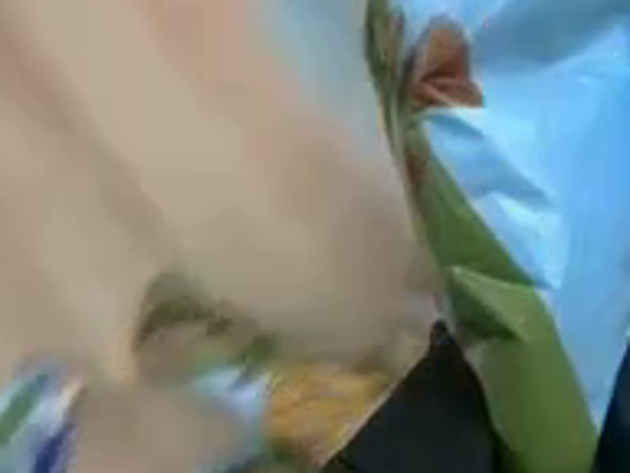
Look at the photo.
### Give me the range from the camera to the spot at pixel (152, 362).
389 mm

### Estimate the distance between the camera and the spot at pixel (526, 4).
79 mm

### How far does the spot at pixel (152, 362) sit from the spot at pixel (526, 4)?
324 mm

